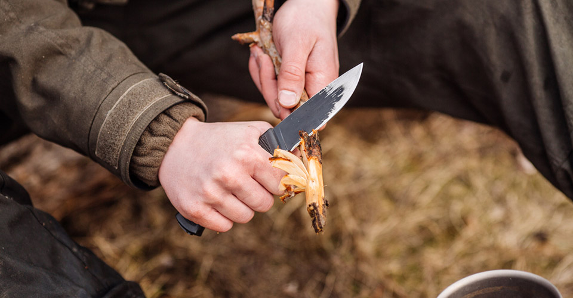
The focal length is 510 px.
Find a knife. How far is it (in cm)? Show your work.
Pixel: (301, 122)
Endpoints: (182, 227), (362, 68)
Size in pixels = √((362 − 182)² + (227 − 68)²) = 240 px
Physical size ≈ 20.5 cm
Distance = focal length × physical size ÷ size in pixels = 510 × 20.5 ÷ 240 = 43.6 cm
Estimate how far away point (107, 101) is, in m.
0.436
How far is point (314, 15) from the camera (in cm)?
47.7
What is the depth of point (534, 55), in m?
0.449
